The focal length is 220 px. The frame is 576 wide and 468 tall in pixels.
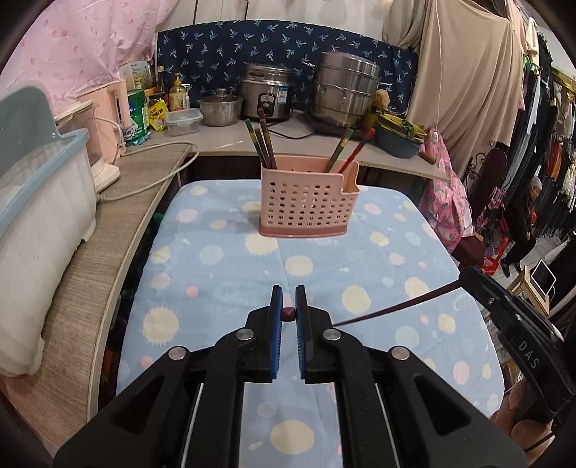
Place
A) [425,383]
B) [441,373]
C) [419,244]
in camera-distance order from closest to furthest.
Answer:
[425,383] < [441,373] < [419,244]

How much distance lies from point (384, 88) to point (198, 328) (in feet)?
4.40

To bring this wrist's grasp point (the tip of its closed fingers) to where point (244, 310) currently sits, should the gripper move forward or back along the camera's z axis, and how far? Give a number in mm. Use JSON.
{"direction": "forward", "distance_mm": 185}

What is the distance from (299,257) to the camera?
1.326 ft

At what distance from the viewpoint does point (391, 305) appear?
34.4cm

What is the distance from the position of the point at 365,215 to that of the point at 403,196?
22.2cm

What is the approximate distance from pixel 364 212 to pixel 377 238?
0.09 metres

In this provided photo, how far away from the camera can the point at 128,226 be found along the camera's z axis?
32.0cm

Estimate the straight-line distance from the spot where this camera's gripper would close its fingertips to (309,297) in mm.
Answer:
227

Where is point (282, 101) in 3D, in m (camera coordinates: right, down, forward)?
(-0.027, -0.562, 0.825)

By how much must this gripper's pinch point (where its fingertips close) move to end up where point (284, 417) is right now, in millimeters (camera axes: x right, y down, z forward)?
(-5, 197, 77)

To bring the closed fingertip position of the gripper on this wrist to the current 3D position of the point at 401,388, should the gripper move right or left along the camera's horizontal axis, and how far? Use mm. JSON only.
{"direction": "right", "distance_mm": 32}

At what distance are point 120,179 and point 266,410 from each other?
57.2 centimetres

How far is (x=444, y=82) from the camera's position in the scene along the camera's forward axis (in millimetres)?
803

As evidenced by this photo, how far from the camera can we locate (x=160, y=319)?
10.98 inches

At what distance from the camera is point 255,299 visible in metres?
0.33

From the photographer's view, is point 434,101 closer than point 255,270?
No

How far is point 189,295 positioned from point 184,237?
132 mm

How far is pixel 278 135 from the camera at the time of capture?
768 mm

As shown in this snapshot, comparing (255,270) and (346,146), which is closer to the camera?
(255,270)

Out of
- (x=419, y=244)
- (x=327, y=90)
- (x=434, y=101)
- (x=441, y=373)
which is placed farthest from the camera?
(x=434, y=101)

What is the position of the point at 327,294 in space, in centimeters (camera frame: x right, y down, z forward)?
(6.3, 10.1, 35.1)

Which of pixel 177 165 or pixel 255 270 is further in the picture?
pixel 177 165

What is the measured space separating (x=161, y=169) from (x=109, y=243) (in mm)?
252

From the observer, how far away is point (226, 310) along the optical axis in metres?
0.31

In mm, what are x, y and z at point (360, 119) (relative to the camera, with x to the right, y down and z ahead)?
(312, -492, 830)

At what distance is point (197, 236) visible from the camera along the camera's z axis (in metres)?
0.41
